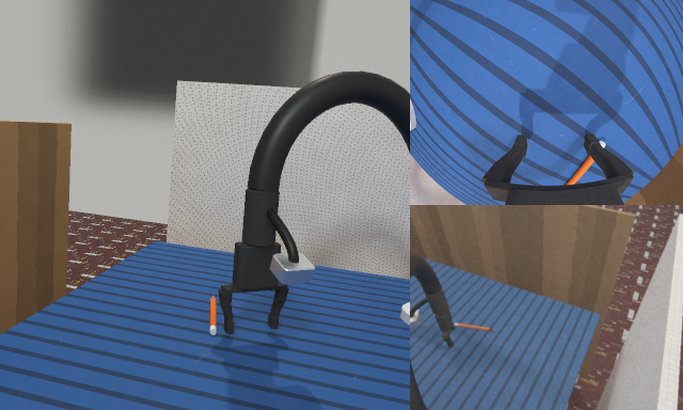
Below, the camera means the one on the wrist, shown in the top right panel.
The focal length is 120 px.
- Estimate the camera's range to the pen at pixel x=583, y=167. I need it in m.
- Looks like 0.133 m.
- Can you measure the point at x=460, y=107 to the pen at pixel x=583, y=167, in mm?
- Best guess: 181 mm.
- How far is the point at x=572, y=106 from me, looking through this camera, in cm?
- 12.0 cm or so.
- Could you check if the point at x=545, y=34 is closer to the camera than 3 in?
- no
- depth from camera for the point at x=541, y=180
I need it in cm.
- Its depth is about 15.2 cm.
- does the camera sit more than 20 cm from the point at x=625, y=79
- no
